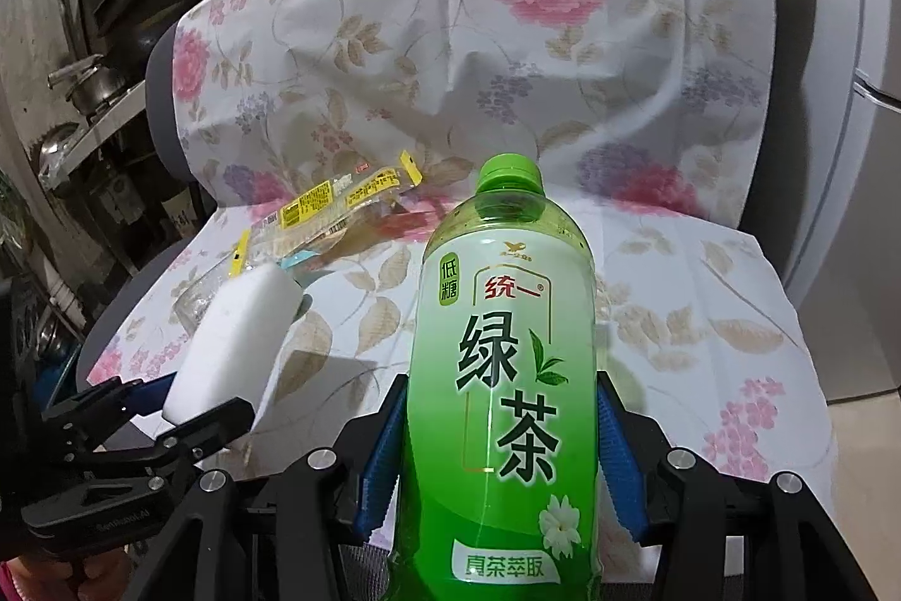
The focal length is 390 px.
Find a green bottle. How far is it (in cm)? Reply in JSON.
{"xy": [493, 561], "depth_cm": 7.3}
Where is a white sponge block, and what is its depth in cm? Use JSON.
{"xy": [237, 341], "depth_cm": 16.0}
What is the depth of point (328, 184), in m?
0.393
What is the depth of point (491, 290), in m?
0.114
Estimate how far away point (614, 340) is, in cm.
25.5
